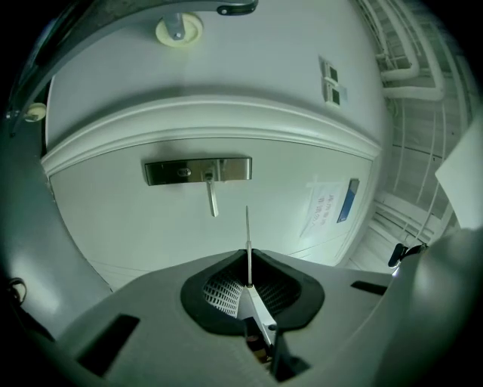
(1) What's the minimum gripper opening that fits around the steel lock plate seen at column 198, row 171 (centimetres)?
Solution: about 7 cm
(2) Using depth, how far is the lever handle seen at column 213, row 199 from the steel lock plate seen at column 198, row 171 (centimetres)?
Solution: about 9 cm
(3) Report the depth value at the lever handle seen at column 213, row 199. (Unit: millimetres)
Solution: about 297 mm
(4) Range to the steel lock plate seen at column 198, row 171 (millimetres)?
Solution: about 313 mm
